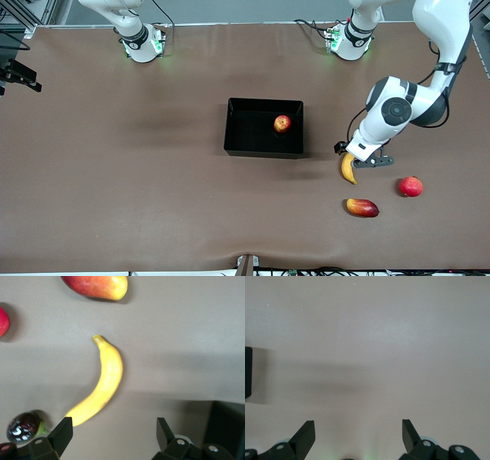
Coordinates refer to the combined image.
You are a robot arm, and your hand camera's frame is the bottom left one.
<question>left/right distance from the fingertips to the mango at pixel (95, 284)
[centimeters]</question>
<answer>In the left-right direction, the mango at pixel (95, 284) is displaced from the claw by 3.4 cm left.</answer>
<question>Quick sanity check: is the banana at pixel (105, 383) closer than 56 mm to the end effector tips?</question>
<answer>No.</answer>
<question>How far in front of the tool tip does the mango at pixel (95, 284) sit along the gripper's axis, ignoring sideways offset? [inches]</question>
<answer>The along-axis distance from the fingertips to the mango at pixel (95, 284) works out to 3.4 in.</answer>
